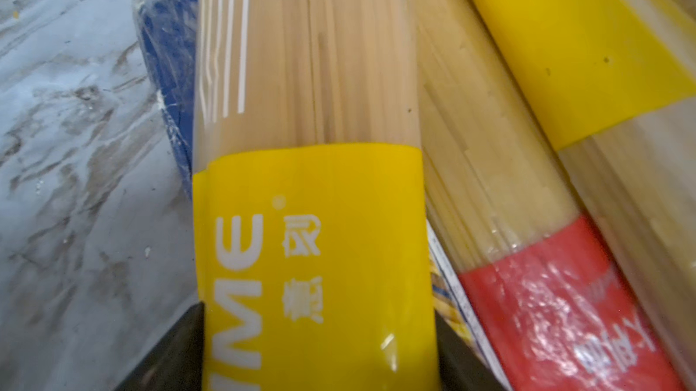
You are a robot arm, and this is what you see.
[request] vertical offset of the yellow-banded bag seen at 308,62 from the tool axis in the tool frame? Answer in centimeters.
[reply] 7.3 cm up
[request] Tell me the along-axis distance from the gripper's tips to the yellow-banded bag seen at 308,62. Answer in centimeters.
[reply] 2.0 cm
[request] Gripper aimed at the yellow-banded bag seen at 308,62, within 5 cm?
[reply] no
